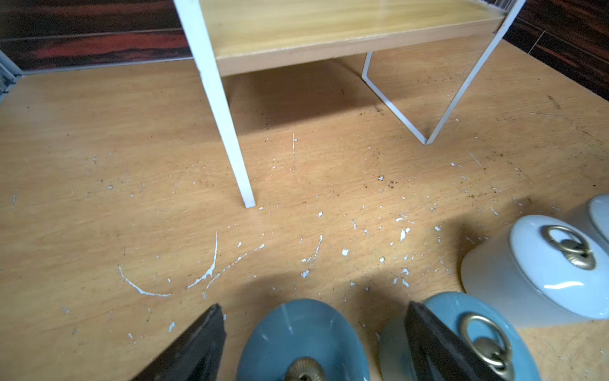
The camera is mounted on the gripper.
How far is the blue canister near (302,343) from me, looking through this camera, in inches? Format: JSON
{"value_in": 4.8}
What's the camera depth reading for the point at (75,120), in inches? Format: JSON
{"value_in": 13.1}
What's the depth of the point at (338,92) in this frame, in inches? Format: JSON
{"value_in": 15.8}
The point at (392,164) is it farther from camera than the point at (518,296)? Format: JSON
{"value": true}
Say the depth of the point at (265,169). I need it in inches. Format: JSON
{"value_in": 11.6}
Can you tell if the point at (328,231) is closer to the camera than the point at (108,53)? Format: JSON
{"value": true}
